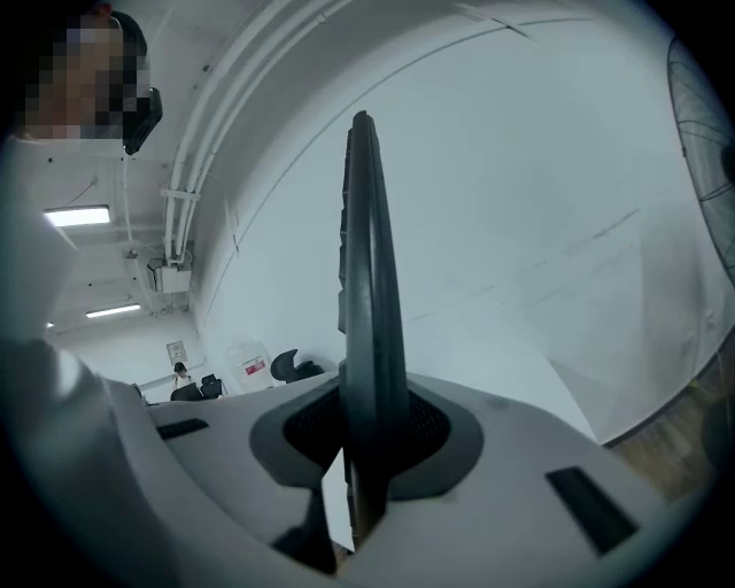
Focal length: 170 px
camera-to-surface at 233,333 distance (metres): 1.71
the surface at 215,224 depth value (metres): 1.59
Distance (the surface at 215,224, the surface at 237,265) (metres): 0.87
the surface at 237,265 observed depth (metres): 1.35
